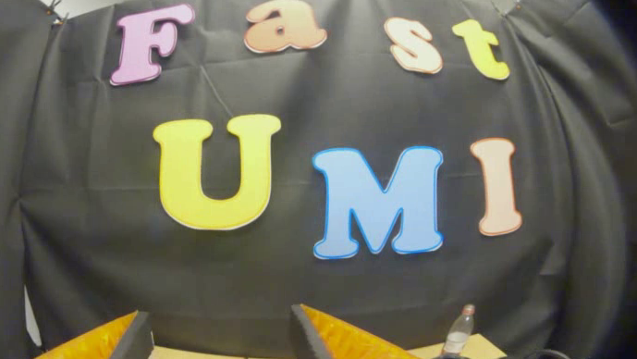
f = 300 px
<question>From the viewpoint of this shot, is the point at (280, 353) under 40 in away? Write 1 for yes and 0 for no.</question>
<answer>1</answer>
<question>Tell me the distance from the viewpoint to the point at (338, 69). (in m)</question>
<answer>0.835</answer>
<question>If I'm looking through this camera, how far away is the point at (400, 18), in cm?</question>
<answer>90.9</answer>
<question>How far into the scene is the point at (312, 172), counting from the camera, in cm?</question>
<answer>79.1</answer>
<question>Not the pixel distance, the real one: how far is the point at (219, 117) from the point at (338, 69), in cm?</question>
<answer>39.0</answer>
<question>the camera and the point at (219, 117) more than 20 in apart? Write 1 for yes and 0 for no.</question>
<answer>1</answer>
